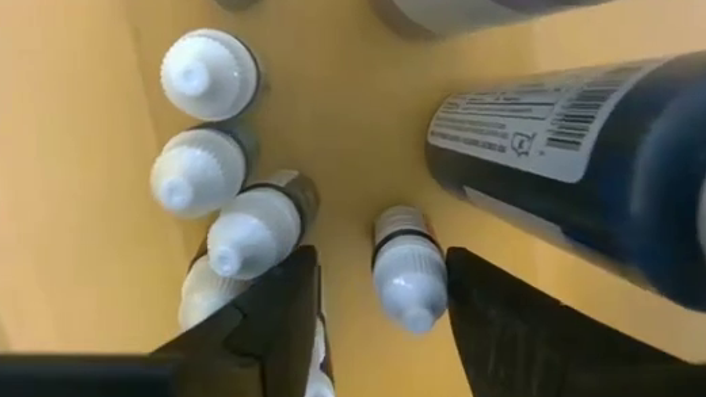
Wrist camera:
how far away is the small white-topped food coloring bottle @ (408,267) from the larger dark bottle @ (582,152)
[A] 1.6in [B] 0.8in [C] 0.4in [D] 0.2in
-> [A] 1.6in
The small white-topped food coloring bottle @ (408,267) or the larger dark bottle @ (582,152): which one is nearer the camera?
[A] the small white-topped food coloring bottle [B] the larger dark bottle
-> [B] the larger dark bottle
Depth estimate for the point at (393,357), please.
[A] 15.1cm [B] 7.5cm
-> [A] 15.1cm
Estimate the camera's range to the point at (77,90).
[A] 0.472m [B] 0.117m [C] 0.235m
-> [B] 0.117m
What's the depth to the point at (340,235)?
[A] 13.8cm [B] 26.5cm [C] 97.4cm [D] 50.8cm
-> [A] 13.8cm
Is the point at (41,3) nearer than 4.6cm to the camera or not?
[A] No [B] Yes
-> [A] No
